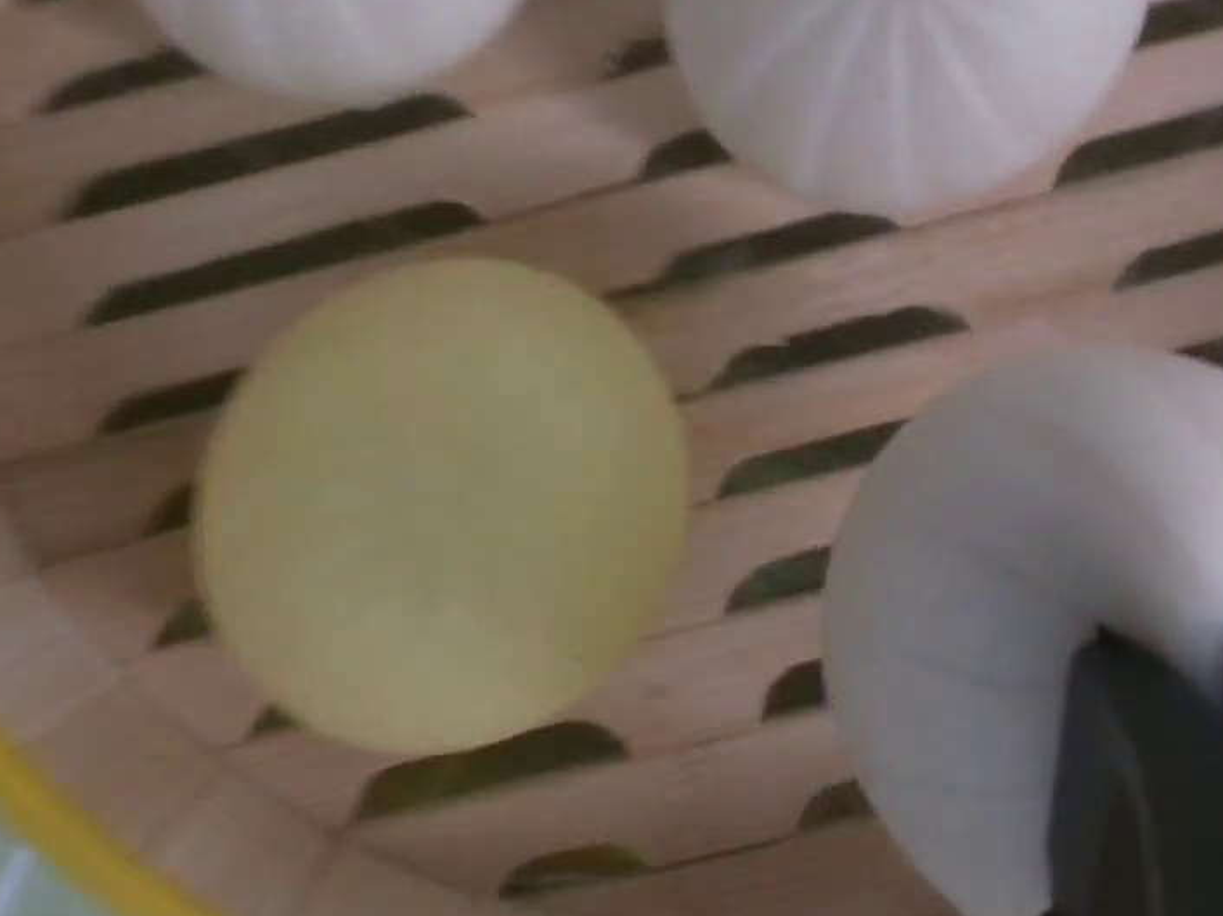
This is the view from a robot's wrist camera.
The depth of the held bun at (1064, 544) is 11 centimetres.
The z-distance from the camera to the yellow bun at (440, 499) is 17 centimetres.
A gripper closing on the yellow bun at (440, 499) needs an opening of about 6 centimetres.
